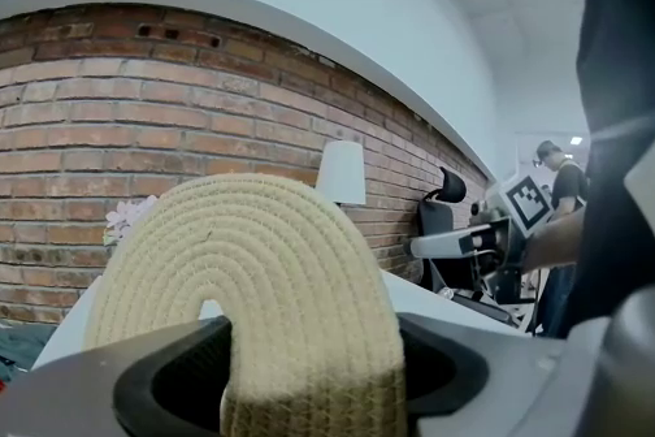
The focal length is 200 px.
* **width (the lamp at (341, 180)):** 13 cm
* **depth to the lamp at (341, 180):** 53 cm
